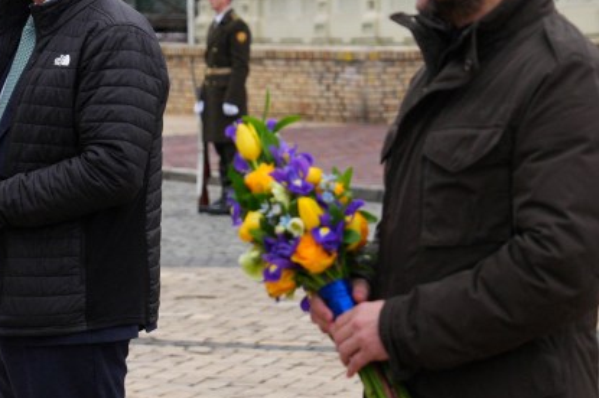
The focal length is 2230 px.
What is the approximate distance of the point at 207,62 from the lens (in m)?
18.8

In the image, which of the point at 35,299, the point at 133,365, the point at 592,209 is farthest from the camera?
the point at 133,365

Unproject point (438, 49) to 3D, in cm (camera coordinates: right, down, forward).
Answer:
(23, -25, 374)

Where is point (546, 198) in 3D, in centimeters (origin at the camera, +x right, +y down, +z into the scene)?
(39, 0, 357)

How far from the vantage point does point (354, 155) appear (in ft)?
77.5

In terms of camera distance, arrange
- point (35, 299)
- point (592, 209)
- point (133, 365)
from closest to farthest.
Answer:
point (592, 209) < point (35, 299) < point (133, 365)

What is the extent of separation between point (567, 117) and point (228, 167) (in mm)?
803

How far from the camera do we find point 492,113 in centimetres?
365

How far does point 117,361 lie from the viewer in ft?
16.8

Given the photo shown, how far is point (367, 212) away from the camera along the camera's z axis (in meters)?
3.84

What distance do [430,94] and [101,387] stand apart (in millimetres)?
1595

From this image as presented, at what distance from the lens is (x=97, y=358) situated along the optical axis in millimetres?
5038

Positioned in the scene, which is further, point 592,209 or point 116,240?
point 116,240

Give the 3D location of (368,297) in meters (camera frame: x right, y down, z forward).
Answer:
(0.12, 0.17, 3.84)

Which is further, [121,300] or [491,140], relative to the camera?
[121,300]

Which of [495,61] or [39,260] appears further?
[39,260]

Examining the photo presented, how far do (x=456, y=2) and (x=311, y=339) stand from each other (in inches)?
310

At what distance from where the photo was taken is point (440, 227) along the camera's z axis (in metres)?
3.71

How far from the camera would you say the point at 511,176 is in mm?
3653

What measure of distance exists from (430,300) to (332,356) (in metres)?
7.32

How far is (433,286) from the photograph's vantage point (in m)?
3.65

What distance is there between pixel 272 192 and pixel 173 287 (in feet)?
32.4

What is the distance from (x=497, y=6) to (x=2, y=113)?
1.74 m
